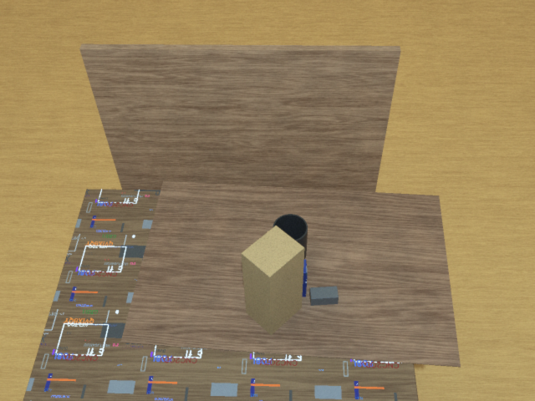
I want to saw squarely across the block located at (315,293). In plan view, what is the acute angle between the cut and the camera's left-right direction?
88 deg.
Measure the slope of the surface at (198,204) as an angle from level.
0 deg.
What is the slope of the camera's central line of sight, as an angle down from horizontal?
50 deg.
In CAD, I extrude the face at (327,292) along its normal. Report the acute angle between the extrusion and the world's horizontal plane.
90 deg.
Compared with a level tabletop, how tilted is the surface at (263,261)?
0 deg.
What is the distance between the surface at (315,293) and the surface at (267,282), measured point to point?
20 cm.
